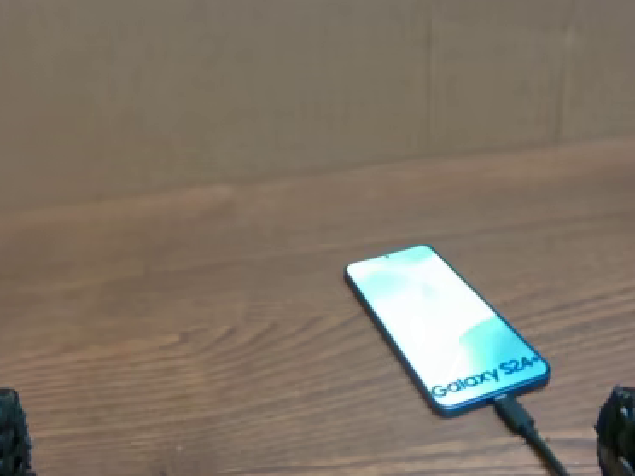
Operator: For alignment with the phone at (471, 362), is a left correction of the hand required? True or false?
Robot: false
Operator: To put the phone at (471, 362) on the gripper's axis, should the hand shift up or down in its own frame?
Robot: down
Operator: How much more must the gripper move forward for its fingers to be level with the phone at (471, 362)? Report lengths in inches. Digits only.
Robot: 7.5
